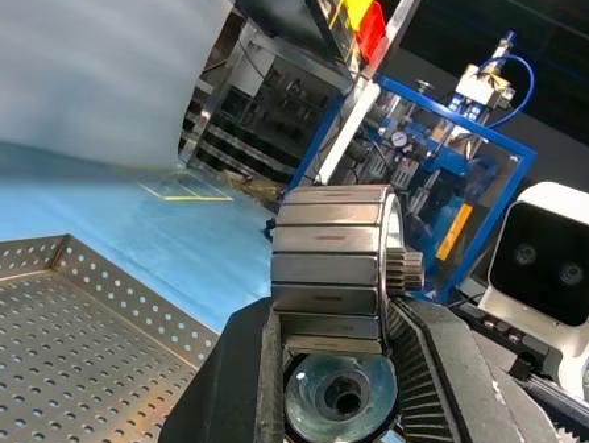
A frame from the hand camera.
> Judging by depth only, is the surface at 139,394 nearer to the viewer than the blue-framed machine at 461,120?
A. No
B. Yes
B
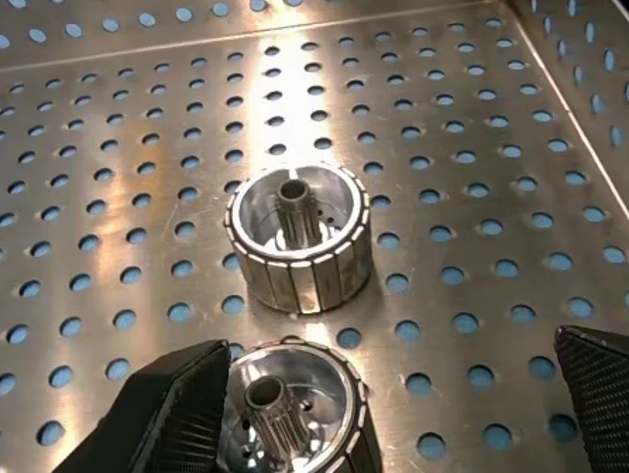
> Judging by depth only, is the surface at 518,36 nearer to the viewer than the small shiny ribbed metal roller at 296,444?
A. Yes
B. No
B
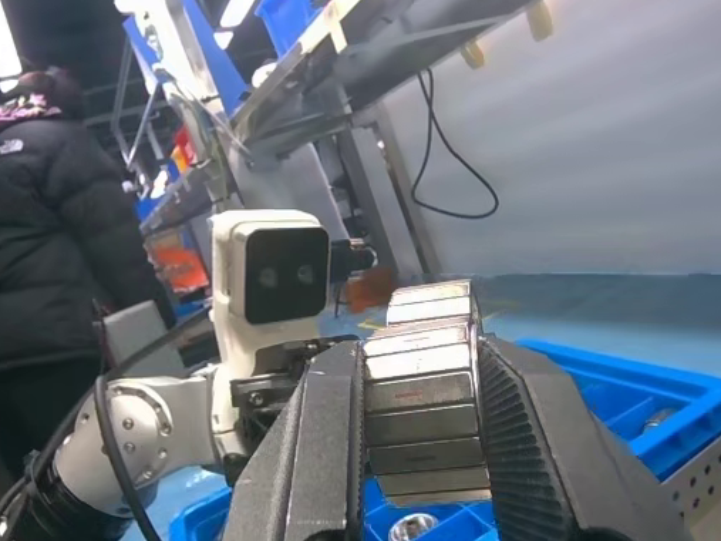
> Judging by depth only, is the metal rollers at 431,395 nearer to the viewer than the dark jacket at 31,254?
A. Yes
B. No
A
